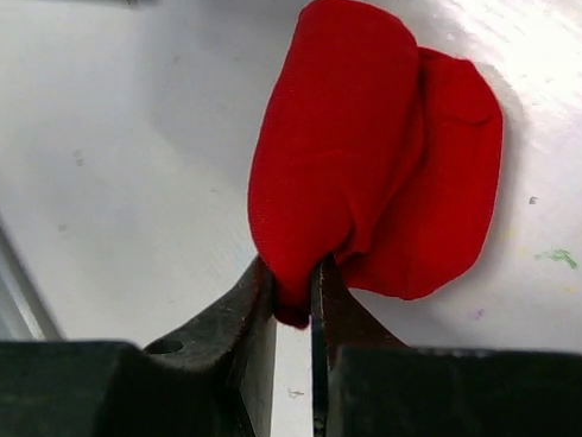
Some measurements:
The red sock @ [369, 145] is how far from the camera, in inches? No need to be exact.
5
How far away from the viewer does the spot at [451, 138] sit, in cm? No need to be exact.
12
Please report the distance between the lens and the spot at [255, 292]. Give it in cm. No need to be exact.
10
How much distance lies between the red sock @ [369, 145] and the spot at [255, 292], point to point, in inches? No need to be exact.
2
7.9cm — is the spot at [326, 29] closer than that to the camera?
no
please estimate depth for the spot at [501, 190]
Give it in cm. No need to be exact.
13
